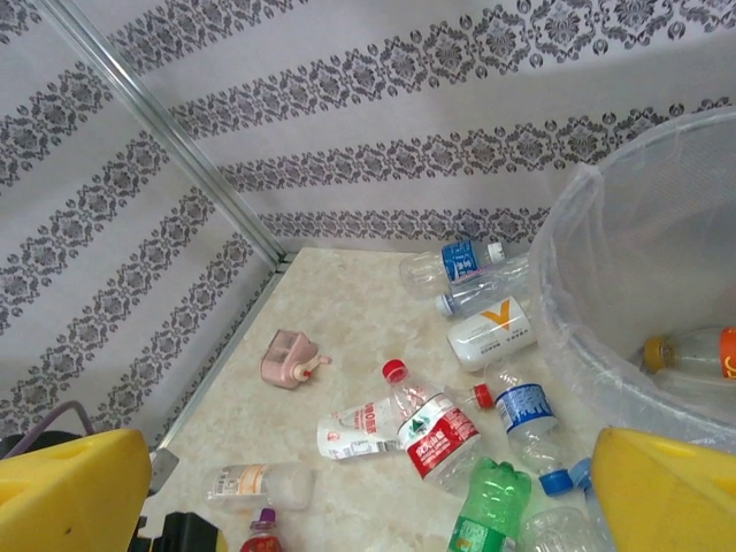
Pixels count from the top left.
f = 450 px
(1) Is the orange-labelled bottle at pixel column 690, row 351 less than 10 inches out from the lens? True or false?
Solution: False
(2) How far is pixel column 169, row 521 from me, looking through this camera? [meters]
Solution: 0.413 meters
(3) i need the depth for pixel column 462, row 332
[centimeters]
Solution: 58.9 centimeters
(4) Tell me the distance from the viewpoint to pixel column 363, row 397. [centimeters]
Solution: 67.7 centimeters
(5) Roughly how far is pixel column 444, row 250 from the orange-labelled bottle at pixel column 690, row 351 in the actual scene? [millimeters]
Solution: 341 millimeters
